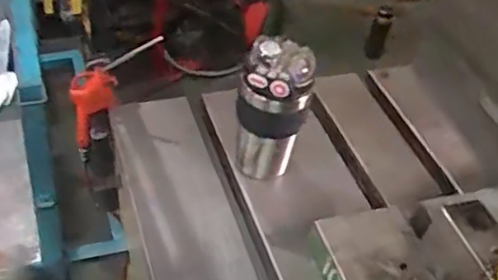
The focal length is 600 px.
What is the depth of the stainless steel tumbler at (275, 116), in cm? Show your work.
Endpoints: (286, 37), (257, 180)
Actual size: about 17.8 cm
Size in the image = sqrt((286 - 257)^2 + (180 - 37)^2) = 146 px
Distance from the camera = focal length * actual size / size in the image = 600 * 17.8 / 146 = 73.2 cm
